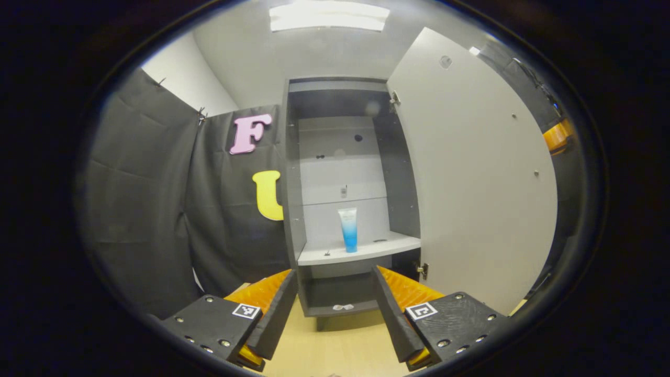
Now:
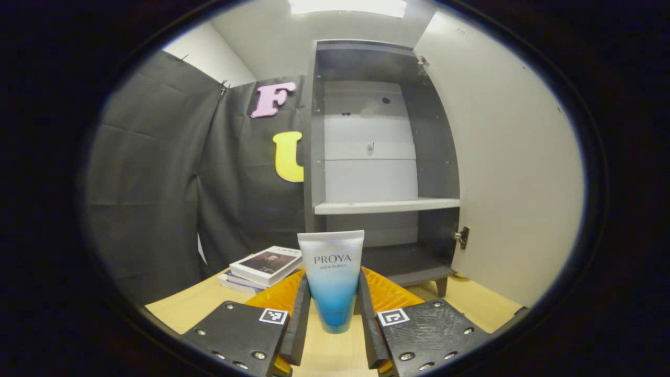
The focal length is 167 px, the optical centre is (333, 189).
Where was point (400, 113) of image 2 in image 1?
[371, 151]
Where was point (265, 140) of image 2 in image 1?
[245, 178]
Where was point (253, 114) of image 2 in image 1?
[232, 150]
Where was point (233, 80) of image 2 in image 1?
[210, 107]
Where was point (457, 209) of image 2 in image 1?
[419, 250]
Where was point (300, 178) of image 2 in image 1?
[281, 217]
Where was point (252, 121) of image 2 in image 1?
[231, 158]
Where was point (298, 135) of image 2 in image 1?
[276, 174]
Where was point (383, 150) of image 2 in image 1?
[356, 191]
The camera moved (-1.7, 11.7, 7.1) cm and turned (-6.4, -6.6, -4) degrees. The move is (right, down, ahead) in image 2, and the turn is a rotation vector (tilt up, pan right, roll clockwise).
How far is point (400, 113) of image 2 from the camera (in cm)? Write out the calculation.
Match in image 1: (371, 151)
Lens distortion: too large to triangulate
Estimated depth ≈ 64.2 cm
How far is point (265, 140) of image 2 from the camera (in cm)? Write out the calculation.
Match in image 1: (245, 178)
Lens distortion: too large to triangulate
Estimated depth ≈ 92.4 cm
